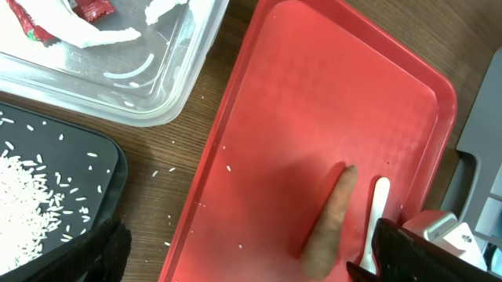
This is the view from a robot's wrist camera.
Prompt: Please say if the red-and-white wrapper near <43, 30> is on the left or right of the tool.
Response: Left.

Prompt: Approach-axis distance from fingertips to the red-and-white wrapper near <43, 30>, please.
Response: 103 mm.

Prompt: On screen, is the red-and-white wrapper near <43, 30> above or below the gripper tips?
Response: Above.

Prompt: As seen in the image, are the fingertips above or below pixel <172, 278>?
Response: Above.

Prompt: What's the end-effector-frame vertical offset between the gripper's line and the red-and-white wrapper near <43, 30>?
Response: Up: 65 mm.

